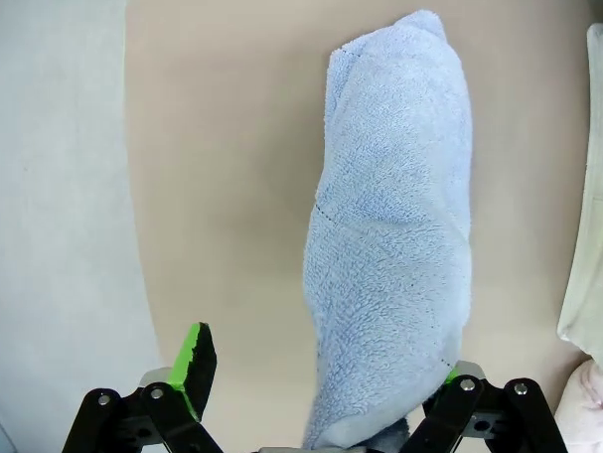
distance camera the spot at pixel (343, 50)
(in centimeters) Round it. The depth is 22 cm.
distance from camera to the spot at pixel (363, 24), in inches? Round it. Roughly 9 in.
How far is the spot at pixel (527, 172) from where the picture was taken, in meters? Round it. Its depth is about 0.23 m.
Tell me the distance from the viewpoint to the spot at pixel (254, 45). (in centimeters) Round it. Maybe 23 cm.
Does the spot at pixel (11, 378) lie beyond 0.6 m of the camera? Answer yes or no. yes
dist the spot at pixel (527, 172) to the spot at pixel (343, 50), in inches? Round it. It comes to 6 in.
